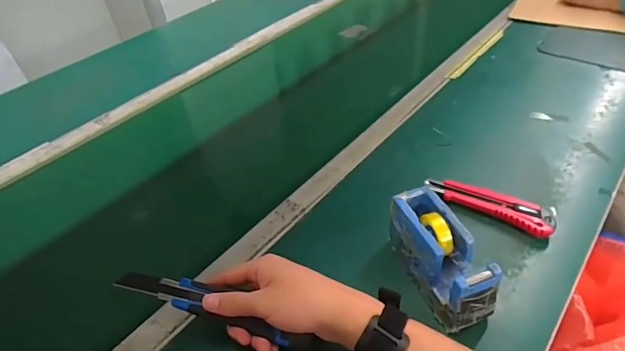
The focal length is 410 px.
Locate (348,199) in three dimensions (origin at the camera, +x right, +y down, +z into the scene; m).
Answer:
(0.050, 0.034, 0.567)

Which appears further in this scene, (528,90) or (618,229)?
(618,229)

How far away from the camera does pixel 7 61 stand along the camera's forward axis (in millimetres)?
2271

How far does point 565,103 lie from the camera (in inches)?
26.47

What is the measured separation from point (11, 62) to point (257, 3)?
144.5cm

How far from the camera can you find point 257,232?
1.712 feet

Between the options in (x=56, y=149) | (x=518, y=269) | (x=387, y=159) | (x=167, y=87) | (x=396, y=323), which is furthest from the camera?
(x=167, y=87)

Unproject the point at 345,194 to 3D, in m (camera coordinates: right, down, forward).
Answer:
(0.046, 0.027, 0.571)

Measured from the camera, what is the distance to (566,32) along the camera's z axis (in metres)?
0.85

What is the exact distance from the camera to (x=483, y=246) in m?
0.48

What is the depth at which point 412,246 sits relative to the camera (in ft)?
1.43

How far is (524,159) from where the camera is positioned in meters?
0.59

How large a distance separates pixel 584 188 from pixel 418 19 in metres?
1.20

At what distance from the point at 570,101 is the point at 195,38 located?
5.753ft

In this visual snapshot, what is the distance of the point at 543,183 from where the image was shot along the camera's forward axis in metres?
0.55

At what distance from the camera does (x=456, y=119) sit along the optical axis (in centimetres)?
66.1

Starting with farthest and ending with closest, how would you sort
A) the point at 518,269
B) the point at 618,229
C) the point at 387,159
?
the point at 618,229, the point at 387,159, the point at 518,269

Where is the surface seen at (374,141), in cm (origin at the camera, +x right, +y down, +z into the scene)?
(9.7, -5.4, 63.9)

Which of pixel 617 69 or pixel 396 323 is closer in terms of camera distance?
pixel 396 323

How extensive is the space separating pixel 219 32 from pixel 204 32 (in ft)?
0.23

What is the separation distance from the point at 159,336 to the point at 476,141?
0.50 m

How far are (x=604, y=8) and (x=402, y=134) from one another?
633 mm

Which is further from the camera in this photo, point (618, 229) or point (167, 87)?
point (618, 229)
